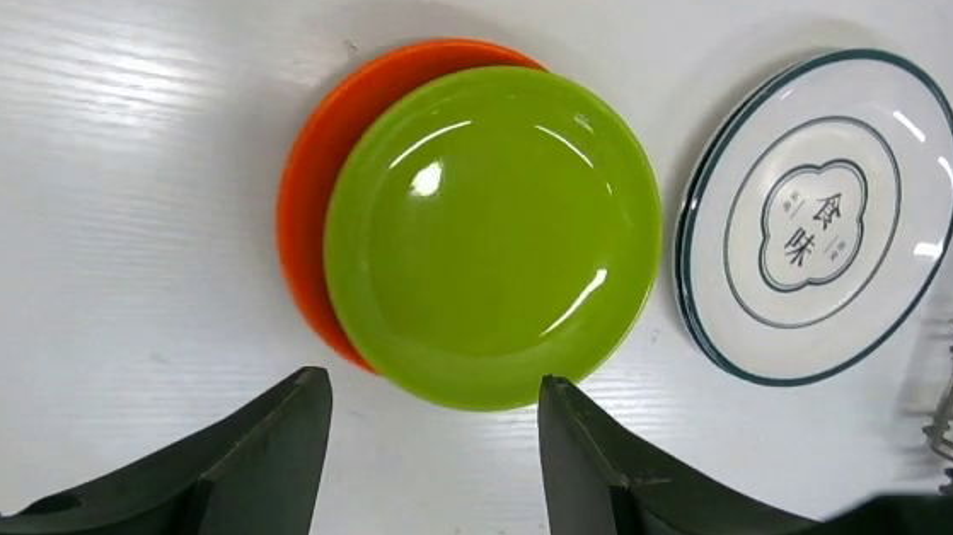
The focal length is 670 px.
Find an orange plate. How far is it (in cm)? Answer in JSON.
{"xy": [401, 70], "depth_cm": 26.1}
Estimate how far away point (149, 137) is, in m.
0.263
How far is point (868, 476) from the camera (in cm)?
46.4
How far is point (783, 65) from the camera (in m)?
0.337
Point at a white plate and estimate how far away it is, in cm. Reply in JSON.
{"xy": [819, 215], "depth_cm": 36.3}
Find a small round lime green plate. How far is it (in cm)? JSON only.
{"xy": [493, 229], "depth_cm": 30.0}
